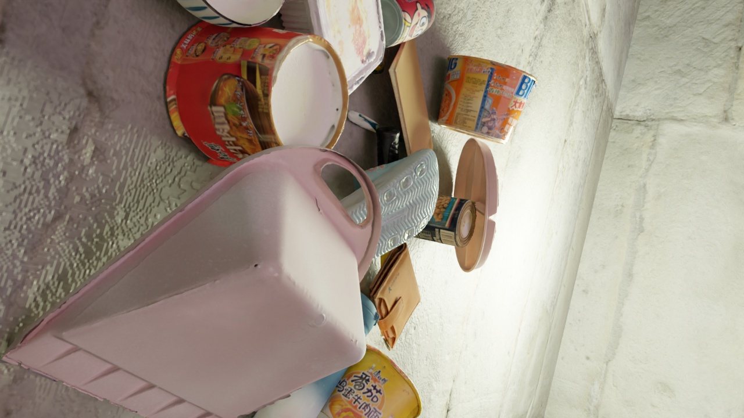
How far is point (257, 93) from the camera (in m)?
0.425
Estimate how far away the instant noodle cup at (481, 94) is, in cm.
87.7
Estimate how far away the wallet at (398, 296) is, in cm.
77.7
